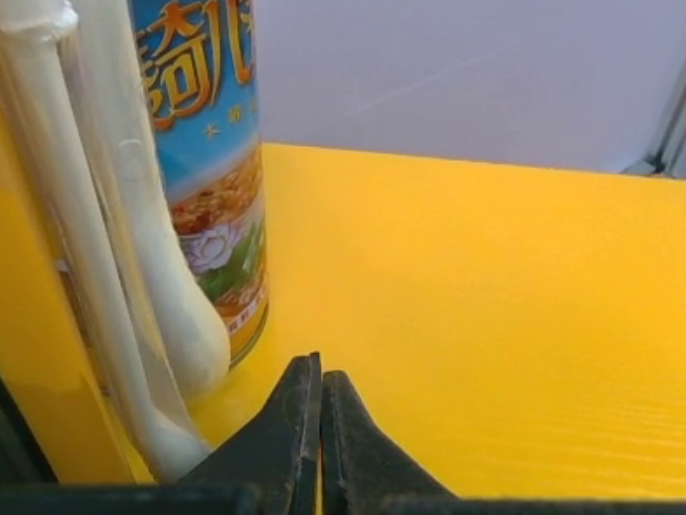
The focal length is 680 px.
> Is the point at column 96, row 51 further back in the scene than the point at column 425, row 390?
no
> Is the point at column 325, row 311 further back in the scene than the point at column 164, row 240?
yes
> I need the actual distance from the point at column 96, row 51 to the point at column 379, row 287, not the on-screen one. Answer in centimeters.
12.3
